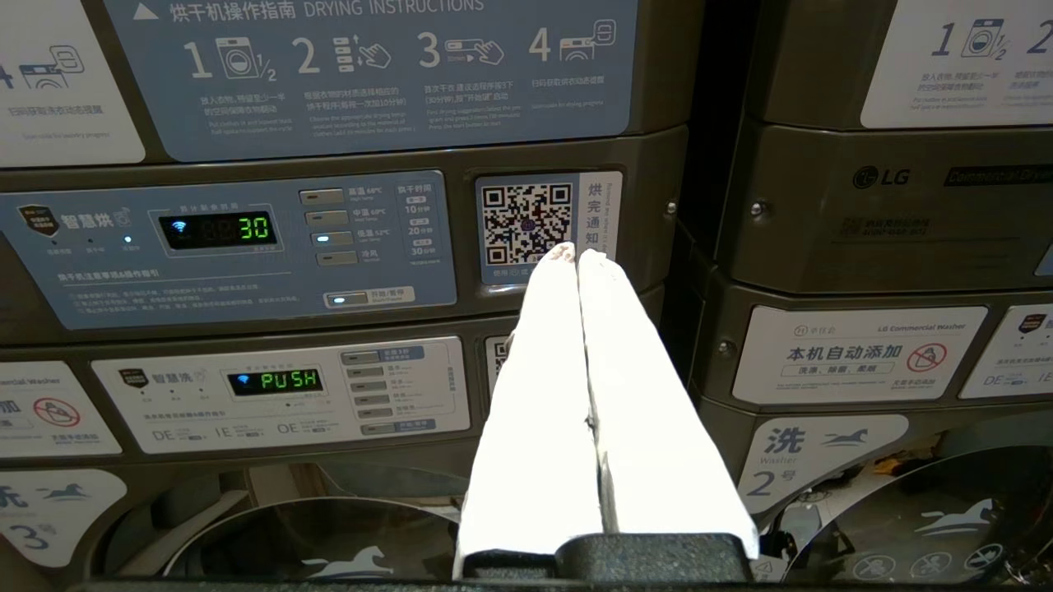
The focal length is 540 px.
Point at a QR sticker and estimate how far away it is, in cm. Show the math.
Pixel: (528, 215)
Endpoints: (483, 226), (571, 222)
Size in pixels = √((571 - 483)² + (226 - 222)²) = 88 px
Physical size ≈ 6.2 cm
Distance = focal length · physical size / size in pixels = 540 · 6.2 / 88 = 38.0 cm
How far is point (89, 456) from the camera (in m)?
0.479
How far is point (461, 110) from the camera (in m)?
0.330
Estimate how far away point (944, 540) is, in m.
0.673
